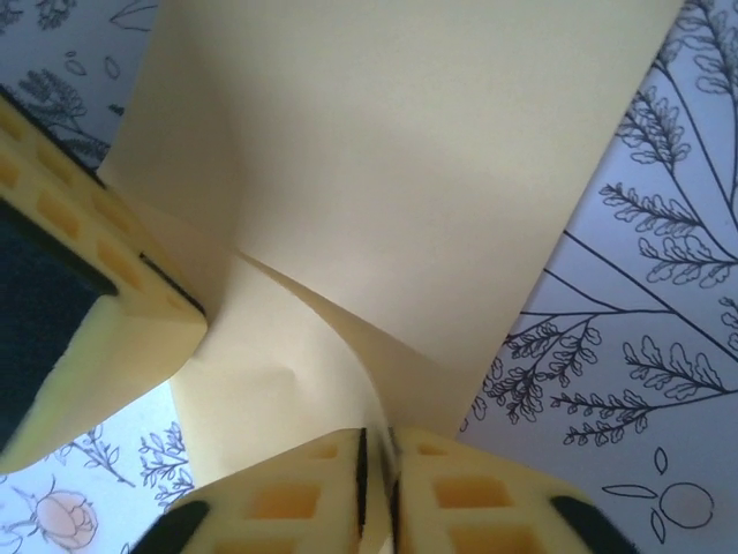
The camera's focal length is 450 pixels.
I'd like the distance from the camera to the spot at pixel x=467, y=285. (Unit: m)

Roughly 0.090m.

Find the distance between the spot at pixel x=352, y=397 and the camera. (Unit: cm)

The spot at pixel x=352, y=397 sits about 9.5cm away.

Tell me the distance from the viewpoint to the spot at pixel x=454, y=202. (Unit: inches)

Roughly 3.5in from the viewpoint.

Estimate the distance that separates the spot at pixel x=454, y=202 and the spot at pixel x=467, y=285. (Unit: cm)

Somewhere around 1.7cm.

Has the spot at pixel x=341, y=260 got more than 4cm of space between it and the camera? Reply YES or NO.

YES.

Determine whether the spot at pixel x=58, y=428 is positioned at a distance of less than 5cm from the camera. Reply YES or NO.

NO.

